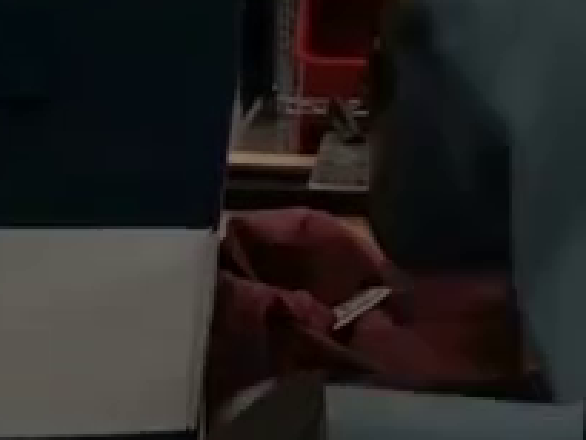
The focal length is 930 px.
- camera-nearest of point (304, 335) and point (195, 267): point (195, 267)
- point (130, 415) camera range (inches): 11.5
- point (58, 38) range from camera (inches): 9.4
- point (64, 144) depth (from camera) (inches): 9.9
- point (295, 335) depth from viewpoint (inches): 17.8
